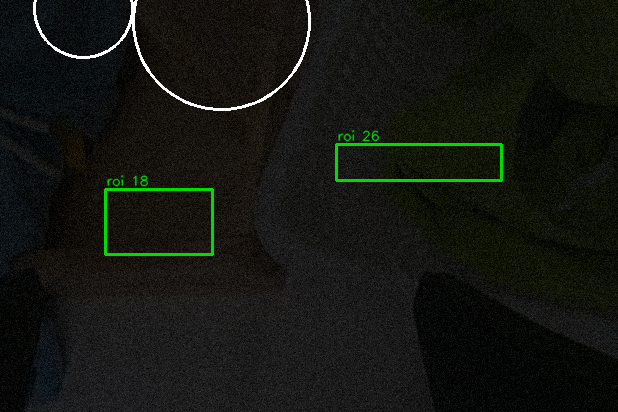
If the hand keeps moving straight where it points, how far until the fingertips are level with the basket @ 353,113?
~201 millimetres
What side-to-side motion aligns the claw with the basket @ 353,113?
right 69 millimetres
